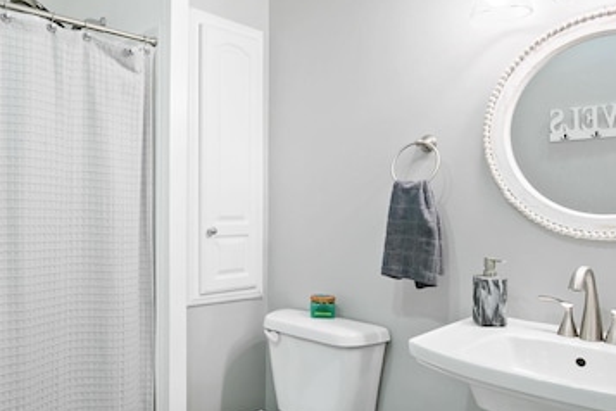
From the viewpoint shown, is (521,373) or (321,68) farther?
(321,68)

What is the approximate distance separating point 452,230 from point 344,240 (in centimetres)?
39

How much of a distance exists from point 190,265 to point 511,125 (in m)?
1.11

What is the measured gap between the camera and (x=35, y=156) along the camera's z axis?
1361 mm

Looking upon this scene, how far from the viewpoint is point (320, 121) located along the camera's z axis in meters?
1.88

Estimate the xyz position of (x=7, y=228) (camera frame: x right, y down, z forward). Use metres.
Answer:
(-0.88, 0.07, 1.30)

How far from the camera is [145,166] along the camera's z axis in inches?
65.3

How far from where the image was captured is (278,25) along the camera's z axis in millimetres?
2013

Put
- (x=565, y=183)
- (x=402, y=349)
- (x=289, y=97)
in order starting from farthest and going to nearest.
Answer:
(x=289, y=97), (x=402, y=349), (x=565, y=183)

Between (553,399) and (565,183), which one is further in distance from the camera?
(565,183)

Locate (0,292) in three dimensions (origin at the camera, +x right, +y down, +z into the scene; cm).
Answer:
(-88, 25, 127)

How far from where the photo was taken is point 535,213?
1442 millimetres

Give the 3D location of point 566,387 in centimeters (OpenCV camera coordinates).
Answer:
(45, 33, 98)

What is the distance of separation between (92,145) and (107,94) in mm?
185

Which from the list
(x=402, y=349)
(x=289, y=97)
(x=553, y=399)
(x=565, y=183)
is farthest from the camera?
(x=289, y=97)

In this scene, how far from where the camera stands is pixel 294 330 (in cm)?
168

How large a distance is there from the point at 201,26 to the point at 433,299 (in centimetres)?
124

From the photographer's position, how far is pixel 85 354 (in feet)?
4.86

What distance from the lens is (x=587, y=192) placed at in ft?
4.57

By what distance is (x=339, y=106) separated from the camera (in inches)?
72.2

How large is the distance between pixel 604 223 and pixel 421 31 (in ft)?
2.50

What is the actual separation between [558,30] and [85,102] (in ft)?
4.52
